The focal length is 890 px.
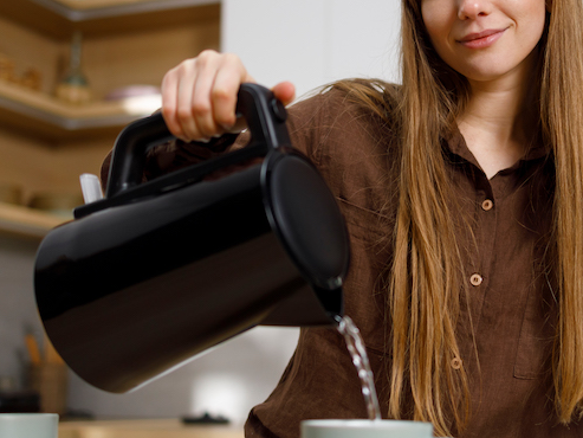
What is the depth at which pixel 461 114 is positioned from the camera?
3.58 feet

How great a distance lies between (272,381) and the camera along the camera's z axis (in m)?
2.68

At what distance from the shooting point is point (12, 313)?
289 cm

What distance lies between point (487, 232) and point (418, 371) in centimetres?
20

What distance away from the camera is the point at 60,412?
2.75 meters

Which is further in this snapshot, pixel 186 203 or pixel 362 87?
pixel 362 87

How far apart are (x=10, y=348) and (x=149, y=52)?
1046 millimetres

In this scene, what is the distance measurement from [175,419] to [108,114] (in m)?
0.94

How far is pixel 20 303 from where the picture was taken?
2.92 m

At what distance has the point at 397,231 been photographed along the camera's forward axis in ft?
3.15

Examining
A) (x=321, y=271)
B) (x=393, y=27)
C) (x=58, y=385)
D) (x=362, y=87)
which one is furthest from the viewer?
(x=58, y=385)

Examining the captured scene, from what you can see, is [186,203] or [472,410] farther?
[472,410]

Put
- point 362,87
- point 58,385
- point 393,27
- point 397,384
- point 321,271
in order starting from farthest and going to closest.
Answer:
point 58,385 → point 393,27 → point 362,87 → point 397,384 → point 321,271

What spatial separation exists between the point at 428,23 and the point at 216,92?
414 millimetres

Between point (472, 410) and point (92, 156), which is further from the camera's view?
point (92, 156)

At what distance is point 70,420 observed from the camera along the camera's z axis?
2620 mm

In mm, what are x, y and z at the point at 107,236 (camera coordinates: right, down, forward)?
(-121, 11, 603)

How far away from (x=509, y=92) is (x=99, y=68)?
226cm

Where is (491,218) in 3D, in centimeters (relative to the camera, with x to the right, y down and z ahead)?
(23, 0, 102)

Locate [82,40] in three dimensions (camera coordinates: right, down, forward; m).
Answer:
(-0.72, -0.62, 3.14)

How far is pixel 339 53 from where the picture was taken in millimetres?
2396

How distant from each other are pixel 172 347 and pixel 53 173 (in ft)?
8.56

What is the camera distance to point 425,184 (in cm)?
97
